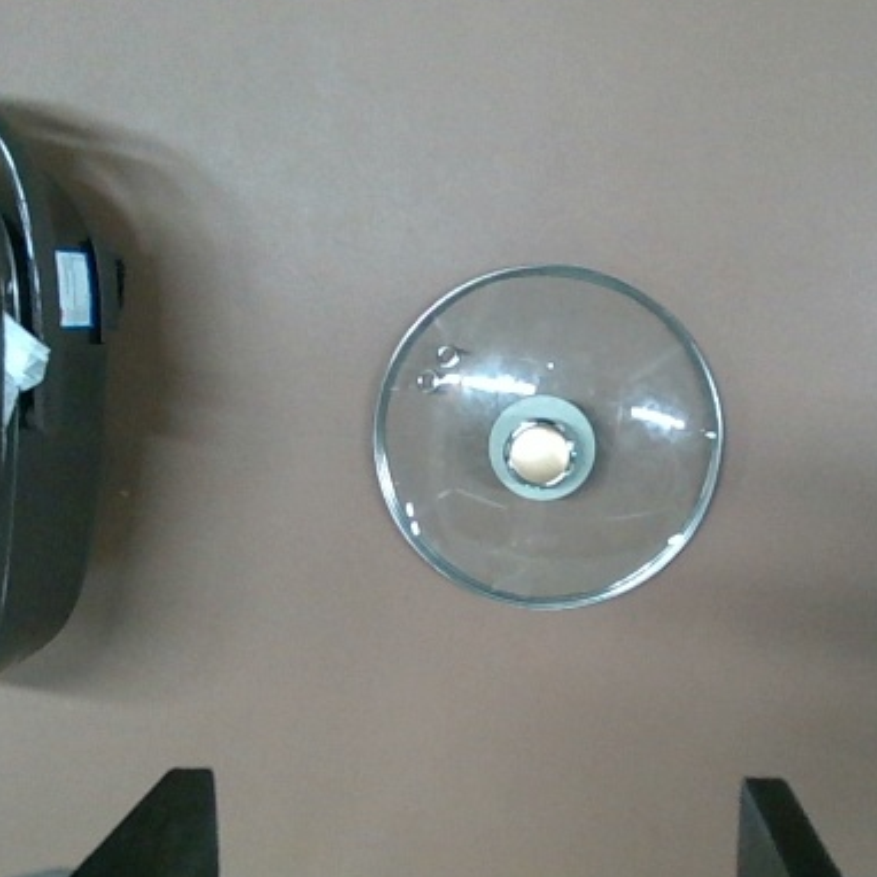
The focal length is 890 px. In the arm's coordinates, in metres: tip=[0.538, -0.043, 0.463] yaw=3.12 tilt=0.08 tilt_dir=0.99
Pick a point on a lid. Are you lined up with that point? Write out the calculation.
Lid: at (545, 412)
Going straight down, the gripper lands at: (548, 481)
Error right in the image ≈ -0.002 m
Error up in the image ≈ 0.045 m
Image right, in the arm's axes = (cos(yaw), sin(yaw)) = (cos(3.12), sin(3.12)) = (-1.000, 0.022)
Image up, in the arm's axes = (-sin(yaw), cos(yaw)) = (-0.022, -1.000)
Move = error right × image right + error up × image up = -0.002 × (-1.000, 0.022) + 0.045 × (-0.022, -1.000) = (0.001, -0.045) m
New position = tip + move = (0.538, -0.043) + (0.001, -0.045) = (0.539, -0.088) m
Distance to move = √(0.001² + (-0.045)²) = 0.045 m
Lined up (within 0.02 m)? 0.045 ≥ 0.02, so no
